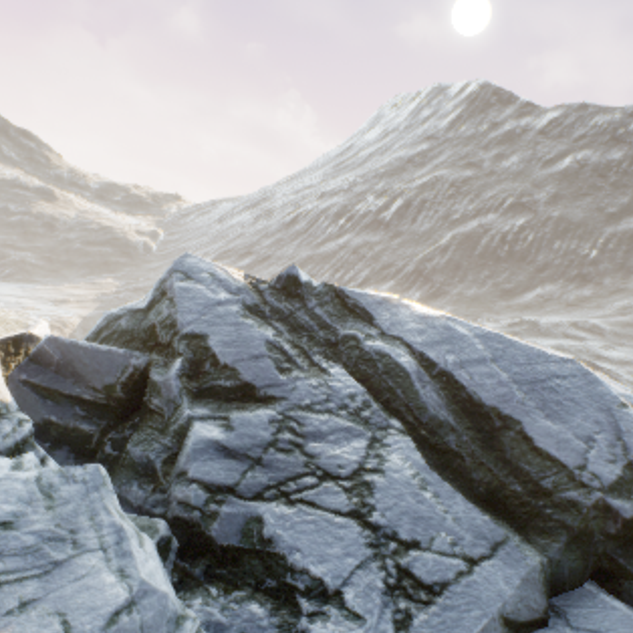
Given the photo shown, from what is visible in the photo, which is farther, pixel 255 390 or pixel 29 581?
pixel 255 390

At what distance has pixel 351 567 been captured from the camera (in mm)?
9300

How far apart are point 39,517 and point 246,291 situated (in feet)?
26.8

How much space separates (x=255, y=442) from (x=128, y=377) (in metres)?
4.19

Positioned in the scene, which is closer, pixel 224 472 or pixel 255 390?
pixel 224 472

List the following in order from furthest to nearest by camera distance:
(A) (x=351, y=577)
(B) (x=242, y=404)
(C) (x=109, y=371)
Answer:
(C) (x=109, y=371)
(B) (x=242, y=404)
(A) (x=351, y=577)

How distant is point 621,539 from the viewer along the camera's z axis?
11.6 metres

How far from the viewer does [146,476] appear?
1267 centimetres

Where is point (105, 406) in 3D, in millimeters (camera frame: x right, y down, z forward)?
(-4811, 2114, 14346)

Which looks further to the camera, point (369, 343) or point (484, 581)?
point (369, 343)

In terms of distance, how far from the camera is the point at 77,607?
6.93 meters

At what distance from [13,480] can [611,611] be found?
10.1m

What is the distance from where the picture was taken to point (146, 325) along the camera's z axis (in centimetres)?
1618

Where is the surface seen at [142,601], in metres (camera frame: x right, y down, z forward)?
(-2.08, 3.42, 7.26)

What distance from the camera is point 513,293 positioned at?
247ft

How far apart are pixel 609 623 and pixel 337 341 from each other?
7.75 meters

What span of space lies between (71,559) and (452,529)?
5.95 meters

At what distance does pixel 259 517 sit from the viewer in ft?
32.7

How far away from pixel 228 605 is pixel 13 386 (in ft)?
27.4

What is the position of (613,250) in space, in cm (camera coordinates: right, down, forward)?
(3378, -686, 7637)

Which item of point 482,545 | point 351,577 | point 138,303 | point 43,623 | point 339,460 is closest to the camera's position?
point 43,623

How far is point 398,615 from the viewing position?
8788mm

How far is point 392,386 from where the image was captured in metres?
13.7
